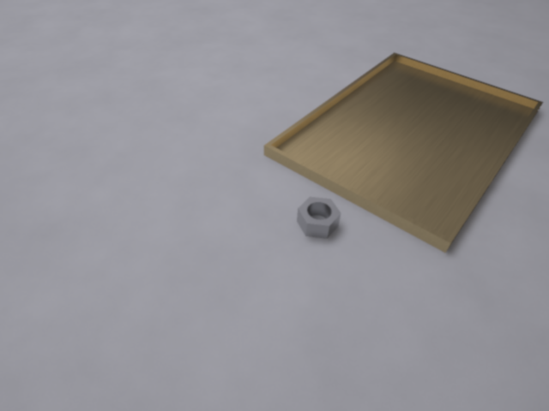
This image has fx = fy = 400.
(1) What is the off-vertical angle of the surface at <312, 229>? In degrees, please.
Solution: 0 deg.
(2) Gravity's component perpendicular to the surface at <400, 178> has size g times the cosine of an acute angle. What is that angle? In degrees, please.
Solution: 0 deg.
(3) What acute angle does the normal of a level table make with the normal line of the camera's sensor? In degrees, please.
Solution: 44 deg.
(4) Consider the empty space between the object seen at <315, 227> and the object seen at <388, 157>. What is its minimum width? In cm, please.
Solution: 1.9 centimetres.
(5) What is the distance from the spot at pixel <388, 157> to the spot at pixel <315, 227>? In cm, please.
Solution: 10.9 centimetres.
